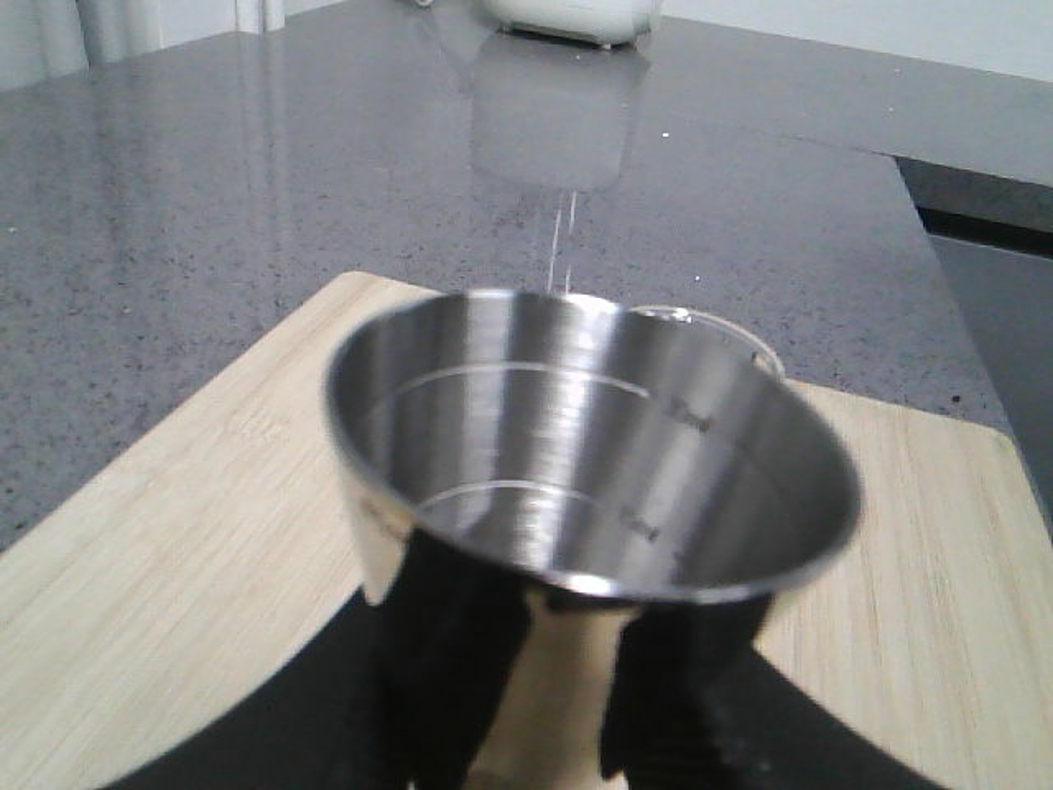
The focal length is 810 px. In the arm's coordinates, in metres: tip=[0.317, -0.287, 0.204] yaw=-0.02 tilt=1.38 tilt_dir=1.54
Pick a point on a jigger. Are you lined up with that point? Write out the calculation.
Jigger: at (593, 446)
Spot straight below the gripper: (524, 592)
Offset right in the picture: about 0.006 m
Offset up in the picture: about -0.002 m
Picture right, in the arm's axes = (cos(yaw), sin(yaw)) = (cos(-0.02), sin(-0.02)) = (1.000, -0.020)
Picture up, in the arm's axes = (-sin(yaw), cos(yaw)) = (0.020, 1.000)
Move = offset right * picture right + offset up * picture up = 0.006 * (1.000, -0.020) + (-0.002) * (0.020, 1.000) = (0.006, -0.002) m
Target = tip + move = (0.317, -0.287) + (0.006, -0.002) = (0.323, -0.289) m
Length of the move = sqrt(0.006^2 + (-0.002)^2) = 0.006 m
Lined up (within 0.02 m)? 0.006 < 0.02, so yes
